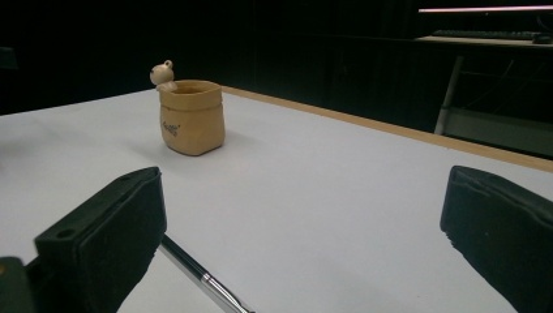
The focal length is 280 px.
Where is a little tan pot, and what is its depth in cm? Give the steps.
Position in the image: (191, 115)
Edge pixels: (160, 118), (221, 116)
Size in the image = √((221 - 160)² + (118 - 116)²) = 61 px
True size ≈ 7.3 cm
Distance from the camera = focal length × true size / size in the image = 280 × 7.3 / 61 = 33.5 cm
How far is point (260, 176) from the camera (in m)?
0.311
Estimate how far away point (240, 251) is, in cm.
21.2
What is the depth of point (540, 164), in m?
0.375
